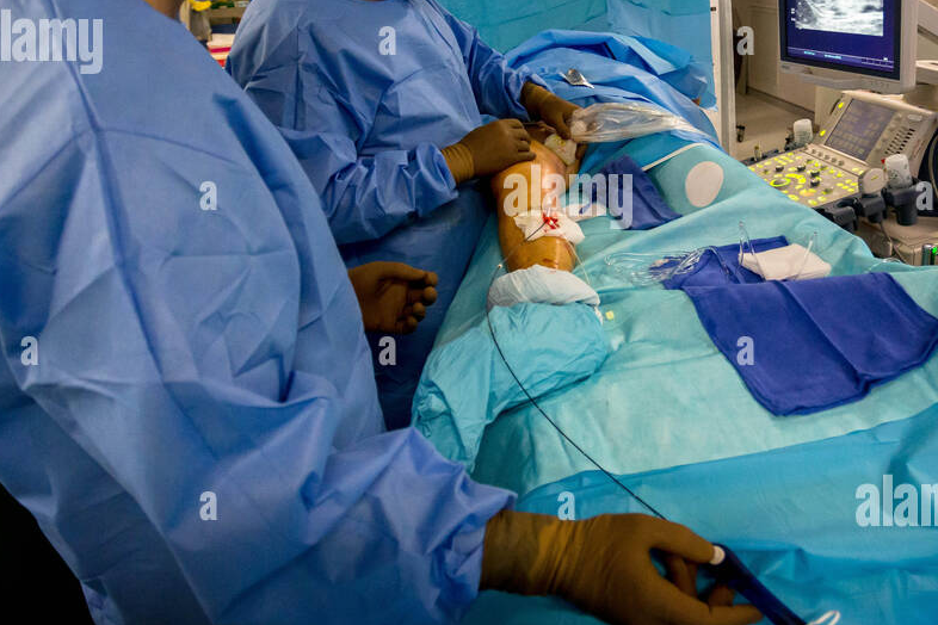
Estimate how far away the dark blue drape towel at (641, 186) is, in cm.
186.5
